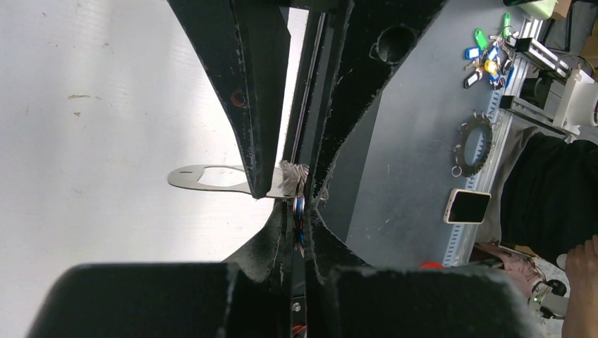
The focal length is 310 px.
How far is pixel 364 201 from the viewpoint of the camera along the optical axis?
532mm

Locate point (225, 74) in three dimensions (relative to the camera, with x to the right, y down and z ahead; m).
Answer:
(-0.022, -0.027, 0.085)

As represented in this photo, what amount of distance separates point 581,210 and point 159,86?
1.079 meters

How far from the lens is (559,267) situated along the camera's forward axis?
34.27 inches

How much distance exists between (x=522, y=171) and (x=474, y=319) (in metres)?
1.154

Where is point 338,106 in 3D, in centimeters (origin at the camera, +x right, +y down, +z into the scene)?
(1.0, -1.8, 8.6)

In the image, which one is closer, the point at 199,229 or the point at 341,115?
the point at 341,115

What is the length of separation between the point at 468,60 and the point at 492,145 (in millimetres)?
235

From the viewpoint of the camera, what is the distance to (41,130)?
11.10 inches

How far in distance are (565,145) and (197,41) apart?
121.4 cm

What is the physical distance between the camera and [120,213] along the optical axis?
33.4cm

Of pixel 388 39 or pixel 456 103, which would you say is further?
pixel 456 103

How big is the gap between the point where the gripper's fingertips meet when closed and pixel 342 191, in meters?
0.355

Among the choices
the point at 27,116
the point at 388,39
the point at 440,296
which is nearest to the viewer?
the point at 440,296

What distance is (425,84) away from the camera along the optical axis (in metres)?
0.547

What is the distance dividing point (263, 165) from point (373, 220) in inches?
18.70

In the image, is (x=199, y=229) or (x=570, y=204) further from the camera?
(x=570, y=204)

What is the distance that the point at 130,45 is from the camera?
0.302 m

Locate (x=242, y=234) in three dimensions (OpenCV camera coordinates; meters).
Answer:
(-0.083, 0.087, 0.420)

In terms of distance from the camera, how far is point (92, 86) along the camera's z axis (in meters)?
0.294

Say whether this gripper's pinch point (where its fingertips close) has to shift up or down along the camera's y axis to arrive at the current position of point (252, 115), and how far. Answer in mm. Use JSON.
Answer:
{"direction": "up", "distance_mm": 36}

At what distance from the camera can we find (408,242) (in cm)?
63.0

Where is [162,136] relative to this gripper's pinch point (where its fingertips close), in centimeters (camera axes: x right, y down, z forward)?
(-15.4, -5.8, 18.8)

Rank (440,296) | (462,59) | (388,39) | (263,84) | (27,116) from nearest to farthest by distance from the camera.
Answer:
(440,296) → (388,39) → (263,84) → (27,116) → (462,59)

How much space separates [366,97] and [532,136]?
1.155 m

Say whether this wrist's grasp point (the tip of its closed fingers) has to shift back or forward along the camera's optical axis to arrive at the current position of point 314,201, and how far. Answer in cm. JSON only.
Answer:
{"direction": "back", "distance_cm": 2.6}

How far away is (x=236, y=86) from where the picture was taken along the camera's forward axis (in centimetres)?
8.8
